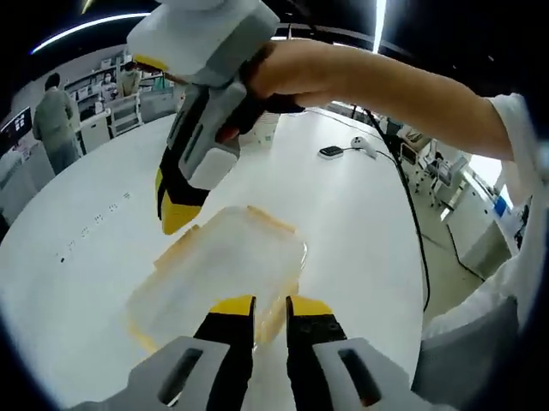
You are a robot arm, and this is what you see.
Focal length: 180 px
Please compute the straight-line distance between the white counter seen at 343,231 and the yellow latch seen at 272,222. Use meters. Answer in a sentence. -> The distance separating the white counter seen at 343,231 and the yellow latch seen at 272,222 is roughly 0.128 m.
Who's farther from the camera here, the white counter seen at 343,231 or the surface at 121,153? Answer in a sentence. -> Comparing how far the white counter seen at 343,231 and the surface at 121,153 are from the camera, the farther is the surface at 121,153.
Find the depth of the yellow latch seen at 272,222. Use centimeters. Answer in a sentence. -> The yellow latch seen at 272,222 is at a depth of 30.1 cm.
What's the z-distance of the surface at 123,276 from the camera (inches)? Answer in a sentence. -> Relative to the camera, the surface at 123,276 sits at a depth of 7.1 in.
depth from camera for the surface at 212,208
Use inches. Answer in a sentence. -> Along the camera's viewing axis, the surface at 212,208 is 12.1 in out.
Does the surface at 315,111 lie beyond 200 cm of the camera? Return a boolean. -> False
